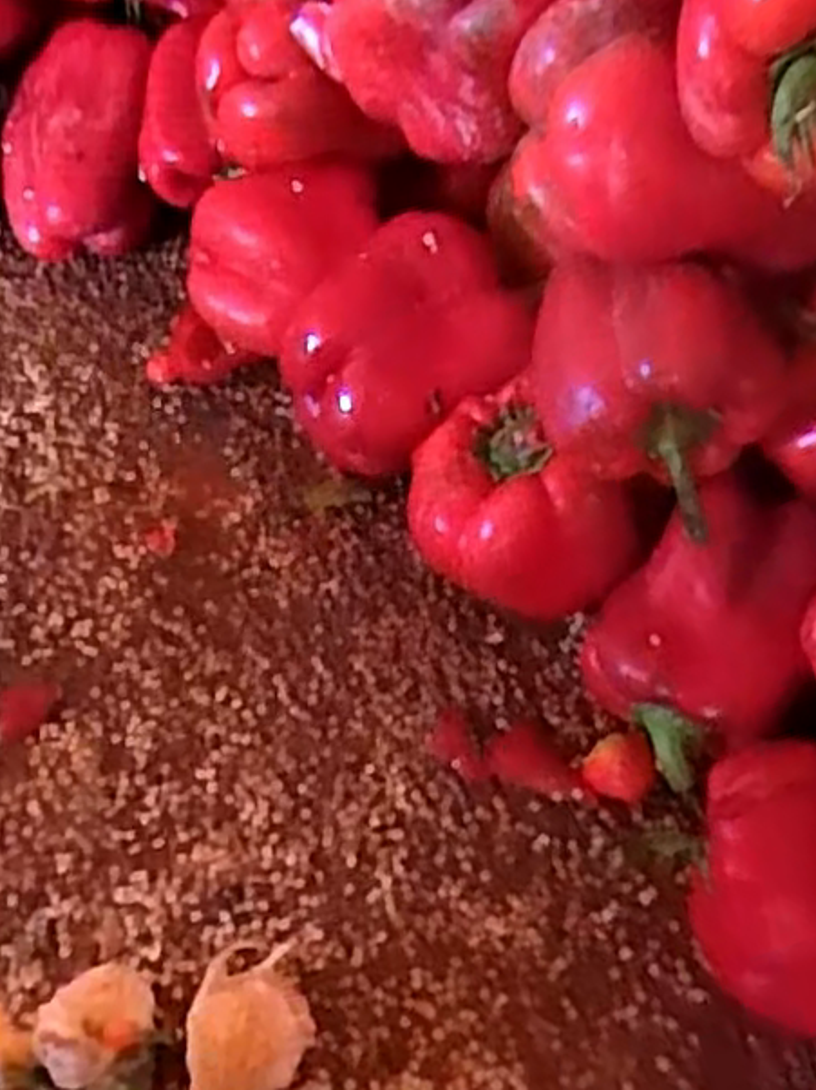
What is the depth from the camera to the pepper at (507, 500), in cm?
49.7
